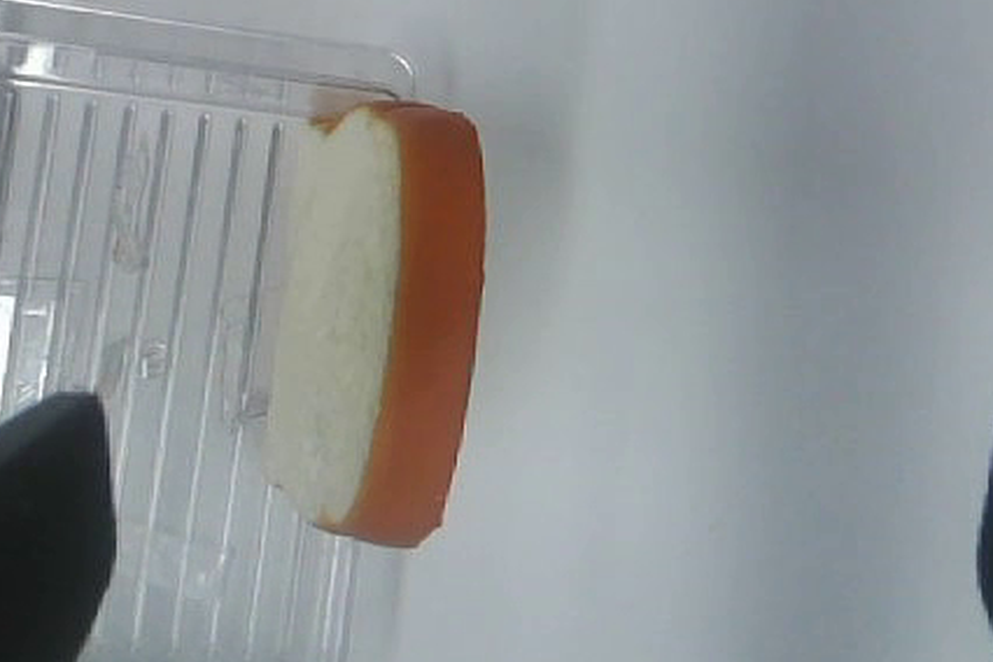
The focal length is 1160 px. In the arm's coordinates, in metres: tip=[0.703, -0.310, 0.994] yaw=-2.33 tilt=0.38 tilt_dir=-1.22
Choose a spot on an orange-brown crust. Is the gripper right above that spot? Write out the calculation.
Orange-brown crust: at (444, 194)
Where the gripper would land: (443, 325)
Gap right in the image ~ 0.001 m
Gap up in the image ~ 0.026 m
Image right, in the arm's axes = (cos(yaw), sin(yaw)) = (cos(-2.33), sin(-2.33)) = (-0.688, -0.725)
Image up, in the arm's axes = (-sin(yaw), cos(yaw)) = (0.725, -0.688)
Move = gap right * image right + gap up * image up = 0.001 * (-0.688, -0.725) + 0.026 * (0.725, -0.688) = (0.018, -0.019) m
Goal = tip + move = (0.703, -0.310) + (0.018, -0.019) = (0.721, -0.329) m
Length of the move = sqrt(0.018**2 + (-0.019)**2) = 0.026 m
Lined up (within 0.02 m)? 0.026 >= 0.02, so no
